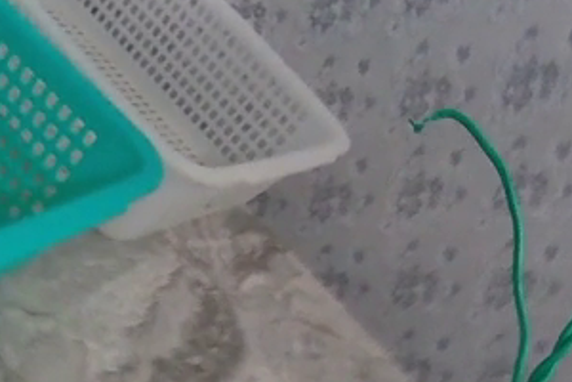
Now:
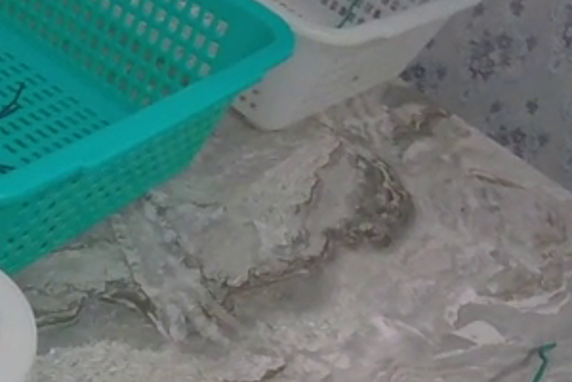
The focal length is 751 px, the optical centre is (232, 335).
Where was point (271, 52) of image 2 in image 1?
[138, 182]
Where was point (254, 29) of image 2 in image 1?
[124, 150]
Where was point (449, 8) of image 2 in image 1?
[307, 163]
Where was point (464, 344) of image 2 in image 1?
out of view
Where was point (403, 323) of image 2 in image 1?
out of view
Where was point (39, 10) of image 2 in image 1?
out of view
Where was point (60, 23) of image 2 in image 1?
out of view
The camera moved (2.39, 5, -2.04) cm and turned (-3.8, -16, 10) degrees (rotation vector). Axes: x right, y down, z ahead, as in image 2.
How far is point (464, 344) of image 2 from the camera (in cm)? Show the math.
Match in image 1: out of view, so can't triangulate
Estimated depth ≈ 46.1 cm
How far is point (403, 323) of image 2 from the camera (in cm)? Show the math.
Match in image 1: out of view, so can't triangulate
Estimated depth ≈ 45.9 cm
